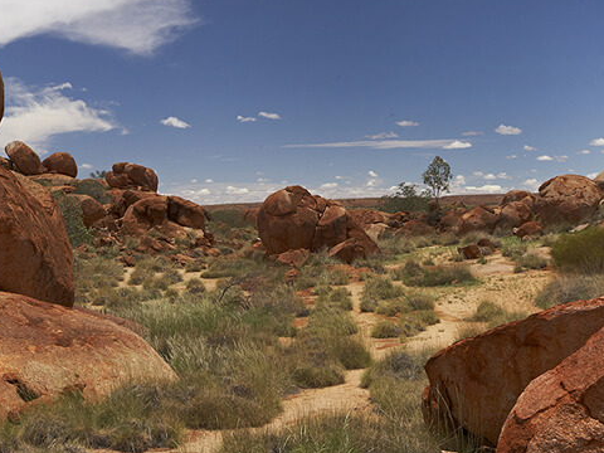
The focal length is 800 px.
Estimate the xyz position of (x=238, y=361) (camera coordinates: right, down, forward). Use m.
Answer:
(-0.74, 1.54, 9.18)

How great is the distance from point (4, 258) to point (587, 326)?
19.7ft

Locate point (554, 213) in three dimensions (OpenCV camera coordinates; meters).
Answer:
(8.71, -0.48, 28.80)

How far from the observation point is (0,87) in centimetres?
1714

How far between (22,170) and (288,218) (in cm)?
2392

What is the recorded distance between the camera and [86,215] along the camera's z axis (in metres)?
32.7

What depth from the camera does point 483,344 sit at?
589 cm

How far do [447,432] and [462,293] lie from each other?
1029 cm

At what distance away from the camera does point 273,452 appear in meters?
5.92

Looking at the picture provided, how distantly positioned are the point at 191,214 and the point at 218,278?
13.2 metres

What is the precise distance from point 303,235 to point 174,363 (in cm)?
1473

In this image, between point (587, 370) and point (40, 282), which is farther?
point (40, 282)

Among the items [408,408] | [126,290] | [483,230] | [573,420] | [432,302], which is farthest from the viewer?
[483,230]

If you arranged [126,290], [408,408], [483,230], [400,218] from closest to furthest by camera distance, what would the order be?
[408,408] → [126,290] → [483,230] → [400,218]

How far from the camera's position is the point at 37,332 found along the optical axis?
7711 millimetres

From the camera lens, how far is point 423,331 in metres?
12.7

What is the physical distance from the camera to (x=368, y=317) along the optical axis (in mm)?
14380

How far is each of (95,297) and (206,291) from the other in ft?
8.51

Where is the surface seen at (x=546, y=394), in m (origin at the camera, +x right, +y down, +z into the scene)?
(1.22, 0.84, 4.19)

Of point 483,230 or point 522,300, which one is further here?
point 483,230

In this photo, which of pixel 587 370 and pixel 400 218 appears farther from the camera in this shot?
pixel 400 218

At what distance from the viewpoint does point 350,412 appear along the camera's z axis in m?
7.30

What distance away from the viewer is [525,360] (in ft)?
18.4
